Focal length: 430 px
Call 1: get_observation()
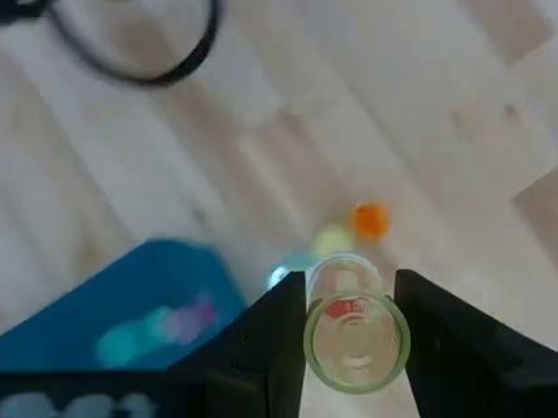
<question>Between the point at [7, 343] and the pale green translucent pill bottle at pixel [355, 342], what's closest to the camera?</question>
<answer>the pale green translucent pill bottle at pixel [355, 342]</answer>
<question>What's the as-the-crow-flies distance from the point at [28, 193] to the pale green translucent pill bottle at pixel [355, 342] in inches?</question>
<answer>13.4in</answer>
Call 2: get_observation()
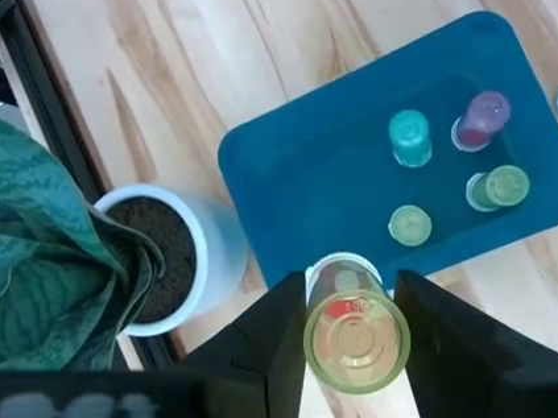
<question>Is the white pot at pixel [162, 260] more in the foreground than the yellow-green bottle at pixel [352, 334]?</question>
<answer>no</answer>
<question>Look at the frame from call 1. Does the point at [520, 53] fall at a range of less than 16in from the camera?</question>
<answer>yes</answer>
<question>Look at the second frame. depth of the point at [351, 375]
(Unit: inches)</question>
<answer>3.3in</answer>
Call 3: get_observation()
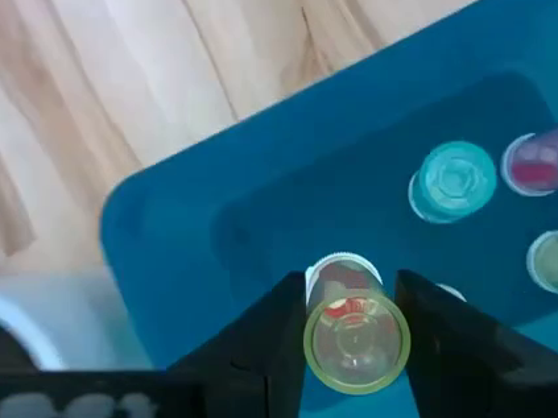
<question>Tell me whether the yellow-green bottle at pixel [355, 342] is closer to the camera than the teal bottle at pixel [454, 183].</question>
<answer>yes</answer>
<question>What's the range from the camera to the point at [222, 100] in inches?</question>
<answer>8.1in</answer>
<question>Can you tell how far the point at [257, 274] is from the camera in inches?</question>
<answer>7.8in</answer>
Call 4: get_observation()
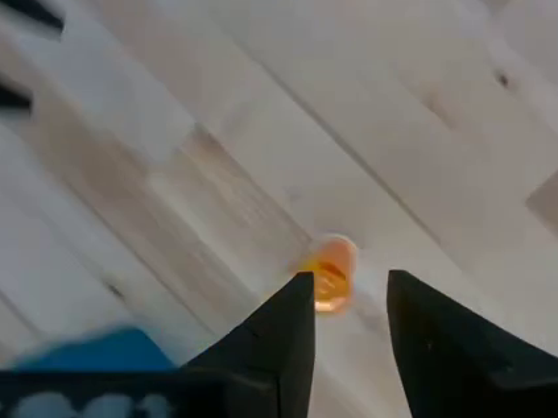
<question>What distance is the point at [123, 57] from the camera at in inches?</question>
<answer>9.4in</answer>
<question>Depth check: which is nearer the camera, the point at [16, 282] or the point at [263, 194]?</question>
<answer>the point at [263, 194]</answer>
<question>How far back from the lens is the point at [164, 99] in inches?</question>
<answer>9.2in</answer>
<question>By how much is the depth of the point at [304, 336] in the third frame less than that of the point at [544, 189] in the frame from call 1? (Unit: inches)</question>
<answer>7.3in</answer>
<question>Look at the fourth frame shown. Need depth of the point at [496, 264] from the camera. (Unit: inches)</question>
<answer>8.0in</answer>
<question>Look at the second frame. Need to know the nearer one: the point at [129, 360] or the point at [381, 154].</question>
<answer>the point at [381, 154]</answer>
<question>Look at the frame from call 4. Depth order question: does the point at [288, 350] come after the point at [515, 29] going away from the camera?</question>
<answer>no</answer>
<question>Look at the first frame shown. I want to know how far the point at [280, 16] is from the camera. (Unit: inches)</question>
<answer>12.2in</answer>
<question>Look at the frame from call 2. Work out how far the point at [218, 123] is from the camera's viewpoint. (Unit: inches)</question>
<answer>13.4in</answer>
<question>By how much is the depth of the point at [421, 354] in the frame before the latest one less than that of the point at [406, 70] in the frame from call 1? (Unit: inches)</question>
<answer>8.2in</answer>
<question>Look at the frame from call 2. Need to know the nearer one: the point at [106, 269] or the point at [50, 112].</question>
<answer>the point at [106, 269]</answer>
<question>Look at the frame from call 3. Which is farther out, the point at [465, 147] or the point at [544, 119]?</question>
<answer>the point at [544, 119]</answer>
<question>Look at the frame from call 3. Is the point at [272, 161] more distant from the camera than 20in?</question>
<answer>no</answer>
